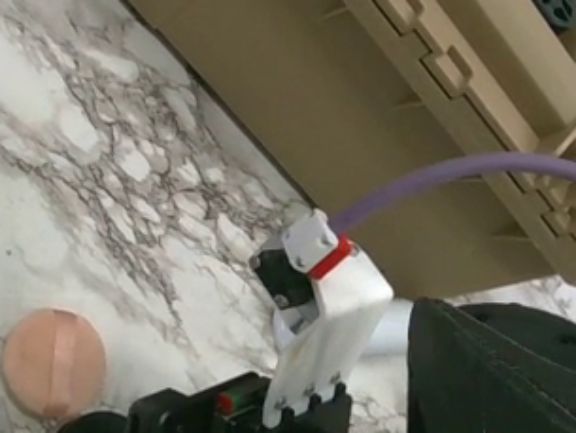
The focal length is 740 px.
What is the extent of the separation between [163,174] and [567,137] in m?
0.253

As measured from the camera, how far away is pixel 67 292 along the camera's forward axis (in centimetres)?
41.8

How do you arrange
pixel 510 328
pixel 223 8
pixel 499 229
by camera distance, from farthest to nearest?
pixel 499 229 > pixel 223 8 > pixel 510 328

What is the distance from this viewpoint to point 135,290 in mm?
452

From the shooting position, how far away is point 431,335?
140mm

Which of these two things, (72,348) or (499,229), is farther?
(499,229)

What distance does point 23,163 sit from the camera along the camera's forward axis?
425 millimetres

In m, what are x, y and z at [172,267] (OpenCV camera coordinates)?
(-0.076, 0.033, 0.479)

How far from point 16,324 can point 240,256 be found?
179mm

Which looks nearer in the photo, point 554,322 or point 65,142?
point 554,322

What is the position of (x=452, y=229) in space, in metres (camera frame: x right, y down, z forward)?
(0.116, 0.010, 0.540)

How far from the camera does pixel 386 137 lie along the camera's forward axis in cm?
50.9

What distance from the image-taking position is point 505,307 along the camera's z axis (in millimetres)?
250

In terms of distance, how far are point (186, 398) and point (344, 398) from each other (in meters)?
0.084

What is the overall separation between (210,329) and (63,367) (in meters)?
0.119

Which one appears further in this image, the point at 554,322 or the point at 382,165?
the point at 382,165

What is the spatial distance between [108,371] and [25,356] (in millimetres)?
58

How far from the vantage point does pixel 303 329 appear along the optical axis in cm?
28.0

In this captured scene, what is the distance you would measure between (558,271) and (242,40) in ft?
0.850

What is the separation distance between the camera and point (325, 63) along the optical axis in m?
0.486

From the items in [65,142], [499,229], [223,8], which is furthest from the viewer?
[499,229]

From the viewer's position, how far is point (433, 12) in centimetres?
42.7

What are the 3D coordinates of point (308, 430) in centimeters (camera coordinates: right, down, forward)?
(0.8, 8.6, 30.0)
